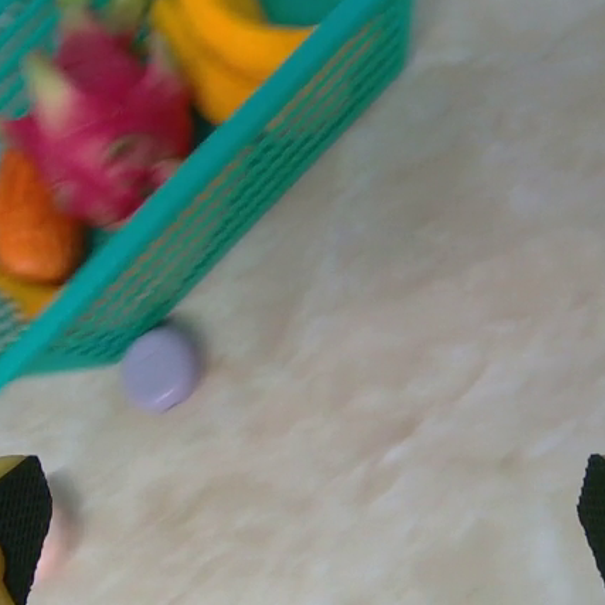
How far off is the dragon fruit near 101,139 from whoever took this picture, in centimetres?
29.9 cm.
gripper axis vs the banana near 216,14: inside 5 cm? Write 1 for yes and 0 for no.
0
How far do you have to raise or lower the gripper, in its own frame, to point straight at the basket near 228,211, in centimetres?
3.2 cm down.
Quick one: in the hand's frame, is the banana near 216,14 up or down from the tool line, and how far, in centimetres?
6.7 cm up.
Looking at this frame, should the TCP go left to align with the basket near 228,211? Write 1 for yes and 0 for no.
1
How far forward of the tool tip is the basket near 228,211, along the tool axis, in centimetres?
22.6 cm.
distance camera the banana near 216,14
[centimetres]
33.8 cm.
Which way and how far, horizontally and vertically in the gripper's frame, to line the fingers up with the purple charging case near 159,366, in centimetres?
8.9 cm left / 11.6 cm down.
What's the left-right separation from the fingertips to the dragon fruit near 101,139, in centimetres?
11.4 cm left.
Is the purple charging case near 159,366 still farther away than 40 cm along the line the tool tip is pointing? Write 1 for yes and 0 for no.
0
